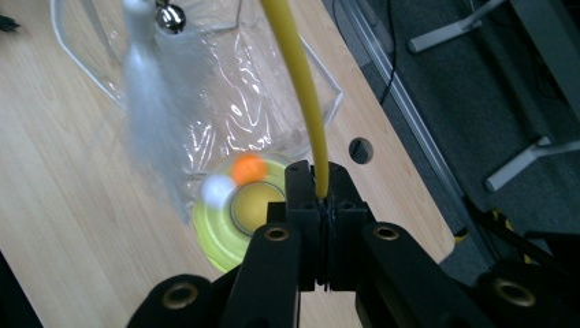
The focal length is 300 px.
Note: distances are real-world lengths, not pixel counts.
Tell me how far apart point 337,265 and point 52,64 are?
50.9cm

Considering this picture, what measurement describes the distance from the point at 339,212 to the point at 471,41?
6.423 ft

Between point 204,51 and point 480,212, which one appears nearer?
point 204,51

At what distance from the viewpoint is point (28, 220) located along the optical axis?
37.6cm

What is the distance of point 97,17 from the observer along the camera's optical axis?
444 millimetres

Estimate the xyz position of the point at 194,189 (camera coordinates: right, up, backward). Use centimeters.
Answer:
(-14.0, -3.8, -44.0)

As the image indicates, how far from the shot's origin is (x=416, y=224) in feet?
1.780

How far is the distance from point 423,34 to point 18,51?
159.9 centimetres

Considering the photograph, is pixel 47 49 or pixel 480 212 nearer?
pixel 47 49

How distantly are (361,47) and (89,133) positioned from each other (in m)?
1.292

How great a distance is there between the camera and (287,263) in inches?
2.47

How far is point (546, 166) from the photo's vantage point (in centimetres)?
162.4

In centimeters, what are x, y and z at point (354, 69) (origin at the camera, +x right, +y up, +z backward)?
(12.4, 17.9, -56.1)

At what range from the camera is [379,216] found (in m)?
0.523

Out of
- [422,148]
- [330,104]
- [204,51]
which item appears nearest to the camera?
[204,51]

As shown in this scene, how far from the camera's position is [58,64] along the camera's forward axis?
0.417m

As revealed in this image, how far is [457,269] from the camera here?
1.374 metres
